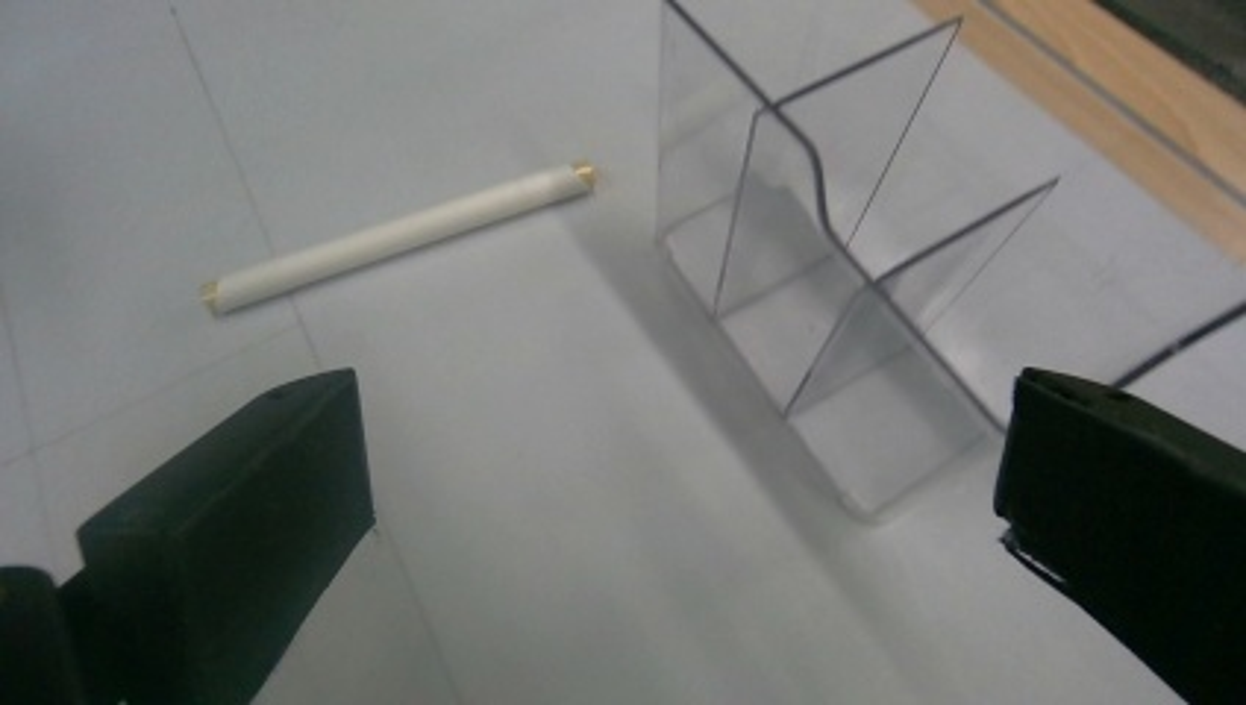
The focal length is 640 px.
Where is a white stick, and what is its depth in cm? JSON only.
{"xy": [398, 233], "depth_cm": 23.1}
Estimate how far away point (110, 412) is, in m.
0.21
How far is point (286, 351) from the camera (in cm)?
22.3
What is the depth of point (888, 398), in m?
0.21
